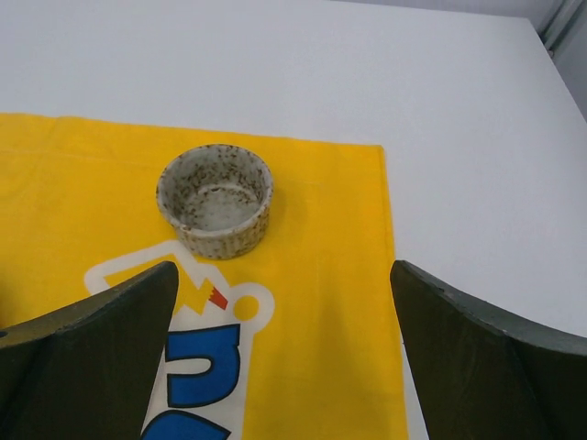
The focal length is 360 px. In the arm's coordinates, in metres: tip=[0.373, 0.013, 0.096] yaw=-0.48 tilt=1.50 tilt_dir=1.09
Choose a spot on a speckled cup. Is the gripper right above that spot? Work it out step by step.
Speckled cup: pixel (215, 190)
Where the gripper would land: (280, 334)
Offset right in the picture ≈ -0.050 m
Offset up in the picture ≈ 0.103 m
Picture right, in the arm's axes = (cos(yaw), sin(yaw)) = (cos(-0.48), sin(-0.48)) = (0.887, -0.462)
Picture up, in the arm's axes = (-sin(yaw), cos(yaw)) = (0.462, 0.887)
Move = offset right × picture right + offset up × picture up = -0.050 × (0.887, -0.462) + 0.103 × (0.462, 0.887) = (0.003, 0.114) m
New position = tip + move = (0.373, 0.013) + (0.003, 0.114) = (0.376, 0.127) m
Length of the move = √(0.003² + 0.114²) = 0.114 m
Lined up (within 0.02 m)? 0.114 ≥ 0.02, so no
